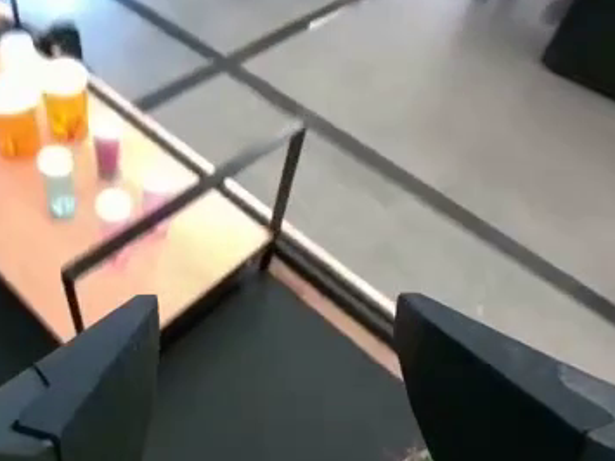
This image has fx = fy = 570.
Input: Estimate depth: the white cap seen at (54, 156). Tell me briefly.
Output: The white cap seen at (54, 156) sits about 45.9cm away.
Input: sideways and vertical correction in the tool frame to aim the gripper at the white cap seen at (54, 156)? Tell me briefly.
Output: Shift 15.9cm to the left and 5.1cm down.
